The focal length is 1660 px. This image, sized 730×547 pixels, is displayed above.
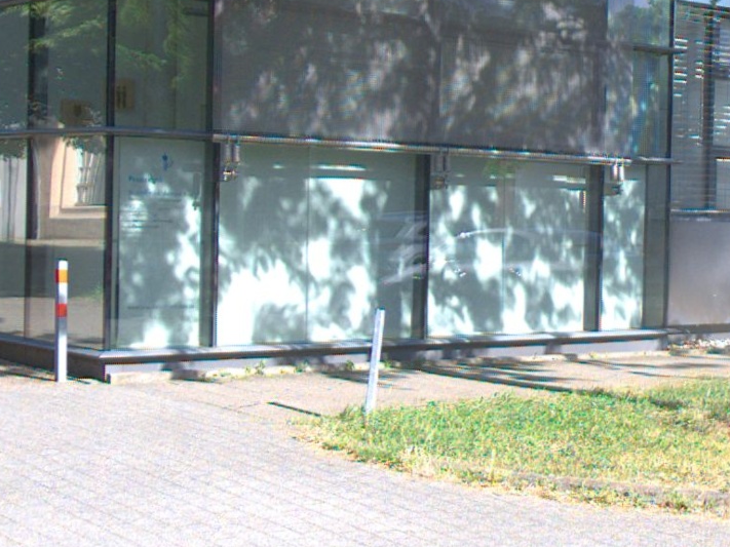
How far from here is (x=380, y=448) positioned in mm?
10273

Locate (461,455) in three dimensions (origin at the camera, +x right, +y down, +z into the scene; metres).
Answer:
(0.60, 1.07, 10.23)

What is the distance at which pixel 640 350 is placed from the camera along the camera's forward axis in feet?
53.8

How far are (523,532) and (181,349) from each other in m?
7.99

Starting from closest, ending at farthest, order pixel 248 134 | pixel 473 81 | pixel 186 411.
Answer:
pixel 186 411 < pixel 248 134 < pixel 473 81

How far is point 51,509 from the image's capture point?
342 inches

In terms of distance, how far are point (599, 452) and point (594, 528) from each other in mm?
1698

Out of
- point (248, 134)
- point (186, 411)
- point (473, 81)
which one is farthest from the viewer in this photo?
point (473, 81)

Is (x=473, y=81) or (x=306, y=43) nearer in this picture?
(x=306, y=43)

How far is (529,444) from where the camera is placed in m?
10.5

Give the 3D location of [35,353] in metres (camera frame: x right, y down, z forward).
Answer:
(-2.77, 0.64, 14.34)

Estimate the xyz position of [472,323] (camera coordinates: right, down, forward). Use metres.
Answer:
(1.02, 0.45, 15.65)

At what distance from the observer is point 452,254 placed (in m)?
15.4

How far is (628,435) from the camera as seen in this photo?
1089 centimetres

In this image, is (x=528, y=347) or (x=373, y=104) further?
(x=528, y=347)

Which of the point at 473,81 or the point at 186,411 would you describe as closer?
the point at 186,411

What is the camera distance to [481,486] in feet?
31.4

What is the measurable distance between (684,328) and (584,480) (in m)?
8.64

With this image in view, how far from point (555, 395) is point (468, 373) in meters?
1.64

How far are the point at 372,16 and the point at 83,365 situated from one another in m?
3.69

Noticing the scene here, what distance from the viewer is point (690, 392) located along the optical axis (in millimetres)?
13014

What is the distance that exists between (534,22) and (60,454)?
7.16m

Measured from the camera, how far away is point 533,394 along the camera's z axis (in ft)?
42.1
